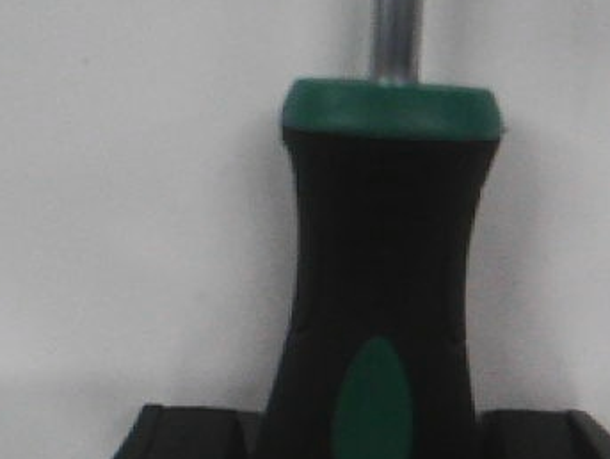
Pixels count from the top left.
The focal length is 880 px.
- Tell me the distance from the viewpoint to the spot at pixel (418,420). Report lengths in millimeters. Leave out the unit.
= 96
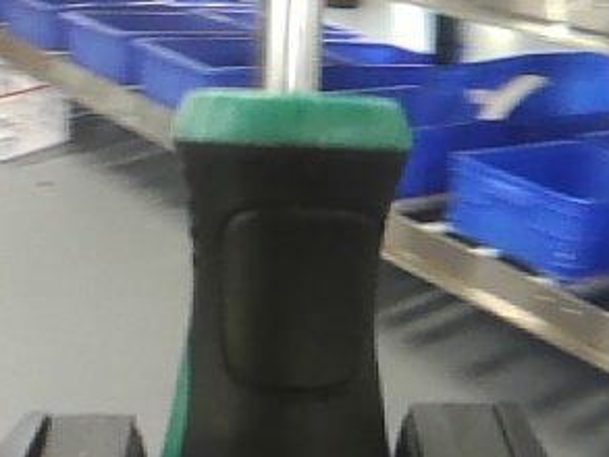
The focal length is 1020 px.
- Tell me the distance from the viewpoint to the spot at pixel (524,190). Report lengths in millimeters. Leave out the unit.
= 1924
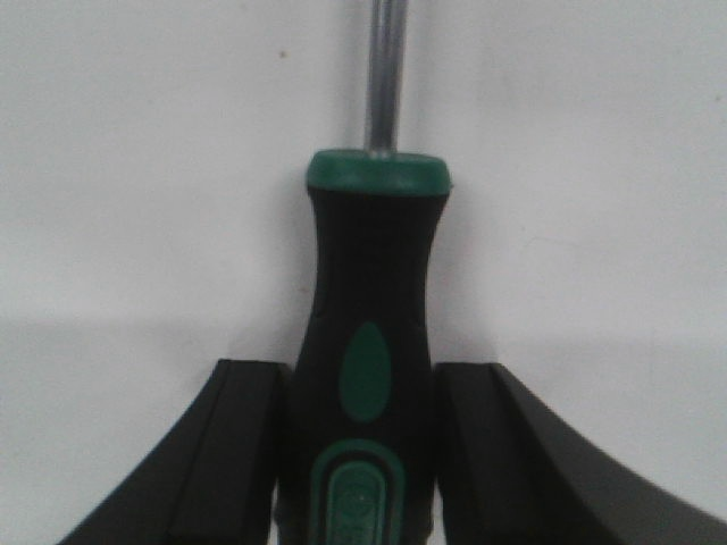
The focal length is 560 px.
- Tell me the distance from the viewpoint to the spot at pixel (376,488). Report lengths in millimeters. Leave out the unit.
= 97
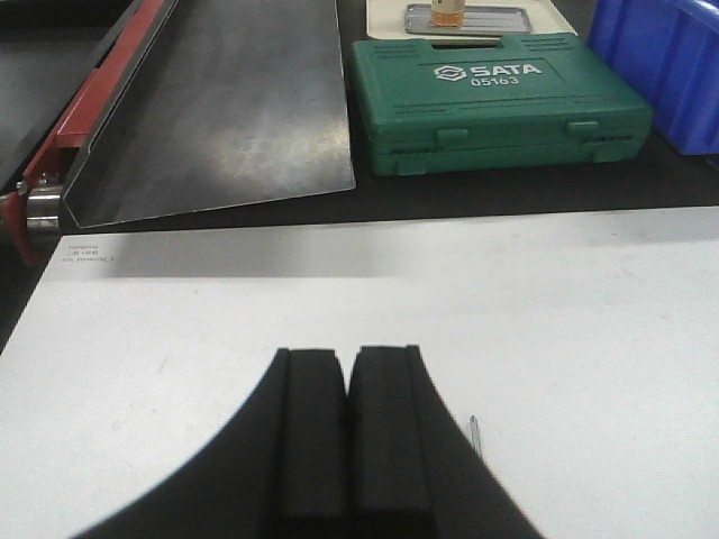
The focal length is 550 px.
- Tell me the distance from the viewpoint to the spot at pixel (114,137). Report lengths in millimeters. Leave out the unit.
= 709
